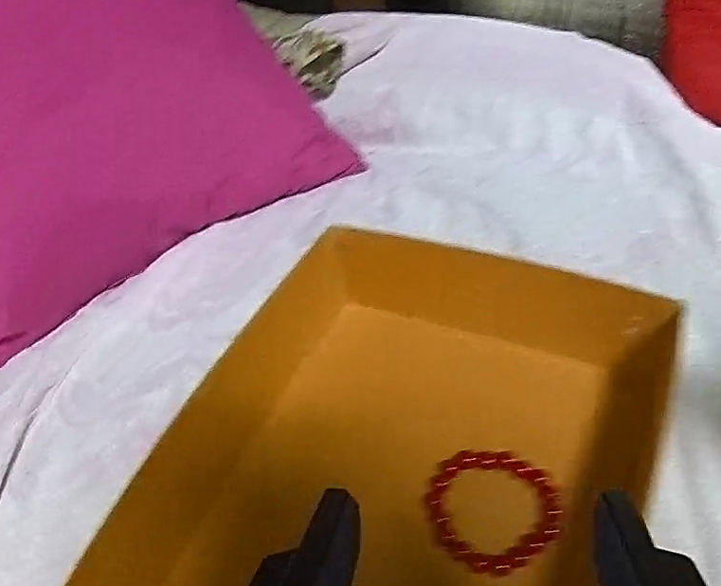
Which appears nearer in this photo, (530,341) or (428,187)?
(530,341)

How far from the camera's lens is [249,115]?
506 millimetres

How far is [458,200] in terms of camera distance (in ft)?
1.558

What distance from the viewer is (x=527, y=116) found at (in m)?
0.588

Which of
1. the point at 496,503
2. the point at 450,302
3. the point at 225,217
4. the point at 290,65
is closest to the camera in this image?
the point at 496,503

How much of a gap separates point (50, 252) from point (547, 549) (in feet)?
1.300

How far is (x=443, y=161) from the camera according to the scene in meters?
0.565

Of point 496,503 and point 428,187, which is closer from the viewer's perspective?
point 496,503

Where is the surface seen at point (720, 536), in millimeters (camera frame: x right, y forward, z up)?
(168, 219, -114)

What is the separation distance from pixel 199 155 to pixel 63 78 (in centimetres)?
14.5

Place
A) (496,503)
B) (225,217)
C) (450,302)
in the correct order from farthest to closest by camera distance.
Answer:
(225,217) → (450,302) → (496,503)

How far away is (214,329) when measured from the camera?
39.4 cm

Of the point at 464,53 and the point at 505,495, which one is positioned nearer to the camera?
the point at 505,495

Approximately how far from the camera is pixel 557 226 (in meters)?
0.439

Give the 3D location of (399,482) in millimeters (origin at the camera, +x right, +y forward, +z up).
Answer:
(17, 268, -90)

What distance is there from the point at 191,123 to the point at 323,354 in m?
0.257

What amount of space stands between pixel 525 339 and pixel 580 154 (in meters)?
0.310

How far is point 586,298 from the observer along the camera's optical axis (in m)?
0.277

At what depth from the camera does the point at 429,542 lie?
242mm

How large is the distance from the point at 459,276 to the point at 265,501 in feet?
0.512

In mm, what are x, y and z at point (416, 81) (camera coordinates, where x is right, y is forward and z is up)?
(56, 635, 243)

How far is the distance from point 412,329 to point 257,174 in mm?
236

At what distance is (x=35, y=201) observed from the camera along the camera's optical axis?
1.310 ft
